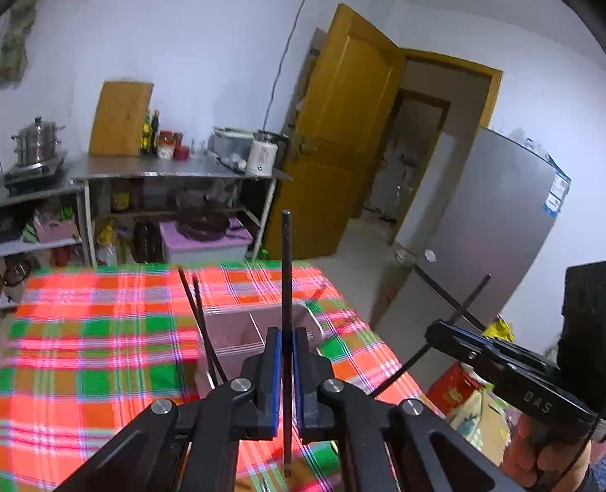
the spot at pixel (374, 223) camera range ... 146.5 inches
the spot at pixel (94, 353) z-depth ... 10.7 inches
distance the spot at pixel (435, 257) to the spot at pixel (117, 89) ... 74.1 inches
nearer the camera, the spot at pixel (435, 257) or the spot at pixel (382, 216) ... the spot at pixel (435, 257)
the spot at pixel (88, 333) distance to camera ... 11.6 inches
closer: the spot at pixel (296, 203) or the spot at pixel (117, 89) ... the spot at pixel (117, 89)
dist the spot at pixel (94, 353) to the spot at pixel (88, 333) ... 1.7 inches
